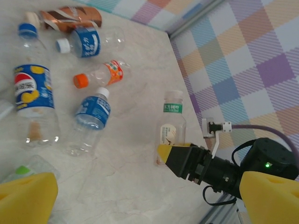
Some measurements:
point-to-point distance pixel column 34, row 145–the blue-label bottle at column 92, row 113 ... 0.11 m.
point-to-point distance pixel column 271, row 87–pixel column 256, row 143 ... 0.44 m.
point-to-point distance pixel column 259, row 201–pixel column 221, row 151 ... 0.75 m.
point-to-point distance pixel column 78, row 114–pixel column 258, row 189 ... 0.34 m.
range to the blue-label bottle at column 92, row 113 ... 0.35 m.
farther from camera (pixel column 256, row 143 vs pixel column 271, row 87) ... Pixel column 271, row 87.
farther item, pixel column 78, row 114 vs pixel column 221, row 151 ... Pixel column 221, row 151.
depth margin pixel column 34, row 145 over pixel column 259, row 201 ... 0.23 m.
